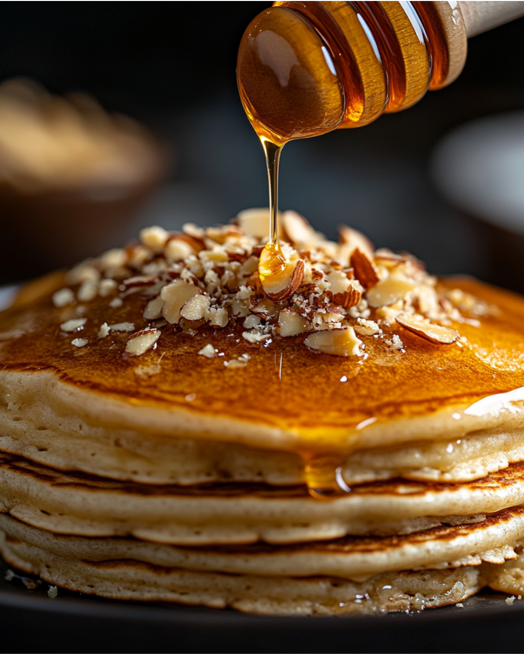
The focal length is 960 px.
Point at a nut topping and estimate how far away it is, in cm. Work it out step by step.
Position in the image: (268, 287)
Endpoints: (65, 277), (490, 310)
Apparent span = √((490 − 65)² + (310 − 277)²) = 426 px
Real span ≈ 9.5 cm
Distance from the camera = focal length × real span ÷ apparent span = 960 × 9.5 ÷ 426 = 21.4 cm
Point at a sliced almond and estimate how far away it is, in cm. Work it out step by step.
Position in the image: (428, 330)
Endpoints: (396, 318), (456, 339)
Apparent span = √((456 − 396)² + (339 − 318)²) = 64 px
Real span ≈ 1.4 cm
Distance from the camera = focal length × real span ÷ apparent span = 960 × 1.4 ÷ 64 = 21.0 cm
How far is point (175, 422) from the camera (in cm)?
17.7
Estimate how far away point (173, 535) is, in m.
0.180
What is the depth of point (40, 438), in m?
0.192
